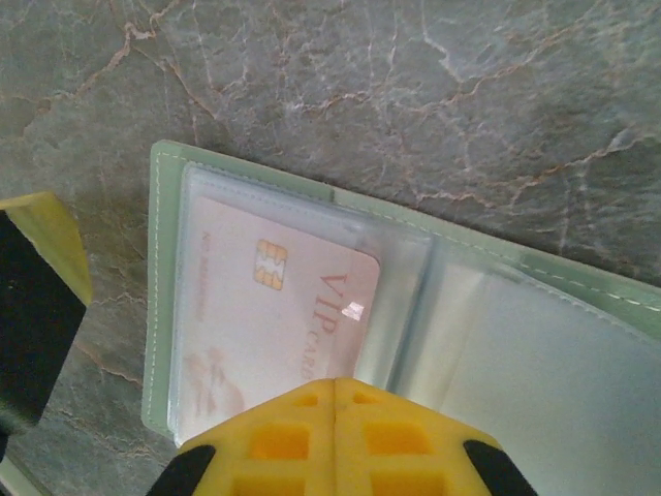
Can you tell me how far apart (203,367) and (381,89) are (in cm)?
10.1

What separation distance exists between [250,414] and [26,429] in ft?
0.25

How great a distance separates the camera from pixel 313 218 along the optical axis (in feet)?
0.33

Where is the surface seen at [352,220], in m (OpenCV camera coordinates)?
(0.004, -0.006, 0.096)

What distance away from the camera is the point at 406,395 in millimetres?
98

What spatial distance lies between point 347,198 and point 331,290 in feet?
0.08

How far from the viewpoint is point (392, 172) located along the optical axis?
92 mm

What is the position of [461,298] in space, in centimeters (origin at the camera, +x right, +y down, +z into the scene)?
(2.7, 1.2, 8.7)

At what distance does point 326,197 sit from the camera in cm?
10.1

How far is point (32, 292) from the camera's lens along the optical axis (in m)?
0.11

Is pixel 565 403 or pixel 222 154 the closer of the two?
pixel 565 403

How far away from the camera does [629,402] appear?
7.5 centimetres

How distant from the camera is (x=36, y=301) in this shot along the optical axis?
0.11 meters

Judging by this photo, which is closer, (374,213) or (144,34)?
(374,213)

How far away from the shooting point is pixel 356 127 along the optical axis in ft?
0.31

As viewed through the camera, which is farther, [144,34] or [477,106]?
[144,34]

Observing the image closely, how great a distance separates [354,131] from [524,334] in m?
0.06

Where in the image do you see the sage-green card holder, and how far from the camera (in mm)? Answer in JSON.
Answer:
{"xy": [158, 310], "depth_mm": 142}

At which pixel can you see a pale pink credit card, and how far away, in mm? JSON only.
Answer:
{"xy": [259, 310], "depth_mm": 114}
